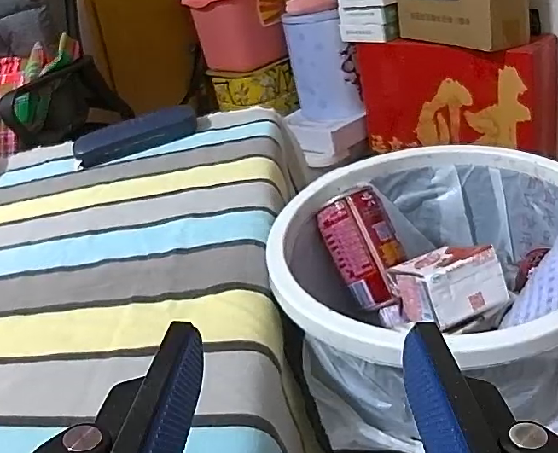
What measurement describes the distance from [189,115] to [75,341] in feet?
1.126

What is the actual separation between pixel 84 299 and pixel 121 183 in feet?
0.632

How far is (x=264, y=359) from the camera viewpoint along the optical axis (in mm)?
270

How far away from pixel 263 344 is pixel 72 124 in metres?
0.942

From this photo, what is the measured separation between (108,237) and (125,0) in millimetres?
941

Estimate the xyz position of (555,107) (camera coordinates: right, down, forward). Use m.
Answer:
(0.542, -0.230, 0.914)

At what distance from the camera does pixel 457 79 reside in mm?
906

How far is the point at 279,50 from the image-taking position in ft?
4.004

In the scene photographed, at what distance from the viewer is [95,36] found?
1.120 meters

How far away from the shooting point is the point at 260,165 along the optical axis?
0.478 metres

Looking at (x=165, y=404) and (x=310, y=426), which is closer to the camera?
(x=165, y=404)

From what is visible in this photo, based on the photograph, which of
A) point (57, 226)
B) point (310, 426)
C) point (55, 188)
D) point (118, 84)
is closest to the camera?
point (310, 426)

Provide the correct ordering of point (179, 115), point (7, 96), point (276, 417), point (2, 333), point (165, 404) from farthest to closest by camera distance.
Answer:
point (7, 96), point (179, 115), point (2, 333), point (276, 417), point (165, 404)

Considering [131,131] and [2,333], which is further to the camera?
[131,131]

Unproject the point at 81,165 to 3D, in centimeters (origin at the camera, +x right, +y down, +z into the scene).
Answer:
(-22.2, -6.8, 56.0)

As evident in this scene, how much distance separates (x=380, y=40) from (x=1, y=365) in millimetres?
914

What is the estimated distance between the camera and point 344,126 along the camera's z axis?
1115 millimetres

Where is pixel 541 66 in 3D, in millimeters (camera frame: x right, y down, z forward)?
(466, -282, 822)

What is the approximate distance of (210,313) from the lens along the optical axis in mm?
302

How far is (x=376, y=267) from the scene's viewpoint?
35.8cm

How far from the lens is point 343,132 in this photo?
1120 millimetres

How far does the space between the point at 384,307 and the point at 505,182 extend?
5.95 inches

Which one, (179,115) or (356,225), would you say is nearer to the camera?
(356,225)
